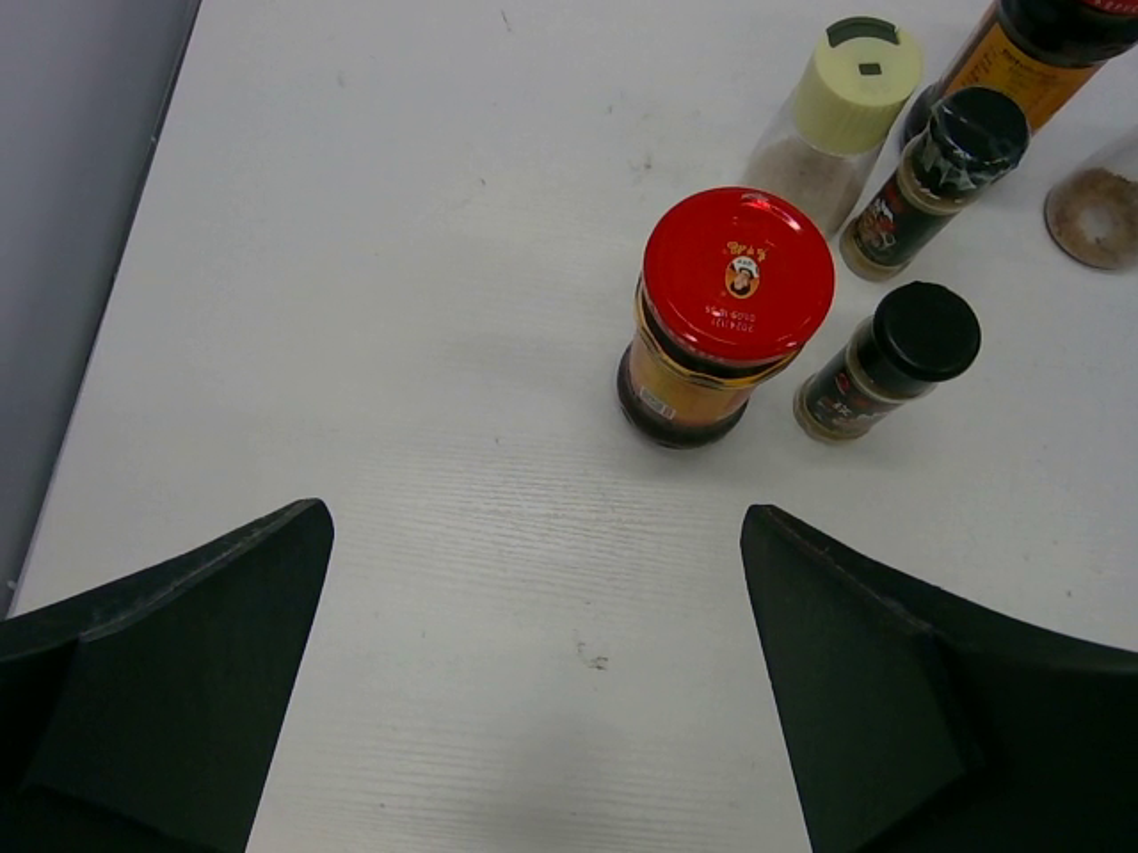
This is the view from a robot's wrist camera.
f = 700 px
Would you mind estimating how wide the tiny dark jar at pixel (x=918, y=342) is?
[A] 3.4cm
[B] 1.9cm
A
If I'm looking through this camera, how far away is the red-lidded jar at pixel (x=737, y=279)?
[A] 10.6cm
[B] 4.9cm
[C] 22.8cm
C
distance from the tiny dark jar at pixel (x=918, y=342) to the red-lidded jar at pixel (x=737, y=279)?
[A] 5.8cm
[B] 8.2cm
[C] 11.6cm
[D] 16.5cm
B
